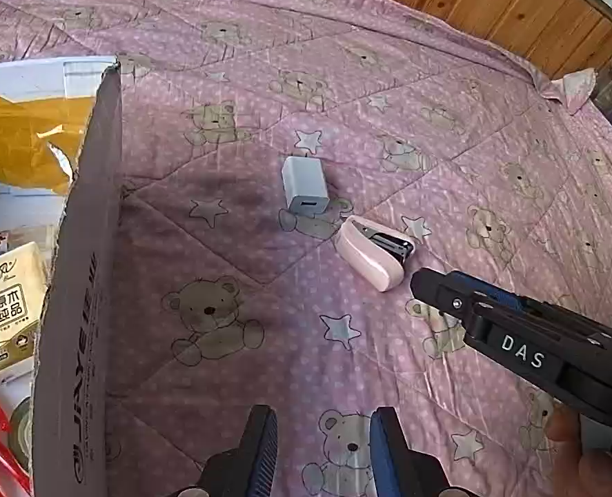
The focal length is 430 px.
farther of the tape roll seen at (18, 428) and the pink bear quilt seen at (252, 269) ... The pink bear quilt.
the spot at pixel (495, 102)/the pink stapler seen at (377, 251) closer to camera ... The pink stapler seen at (377, 251).
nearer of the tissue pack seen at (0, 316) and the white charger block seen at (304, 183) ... The tissue pack.
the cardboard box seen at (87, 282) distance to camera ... 177 mm.
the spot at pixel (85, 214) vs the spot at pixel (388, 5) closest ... The spot at pixel (85, 214).
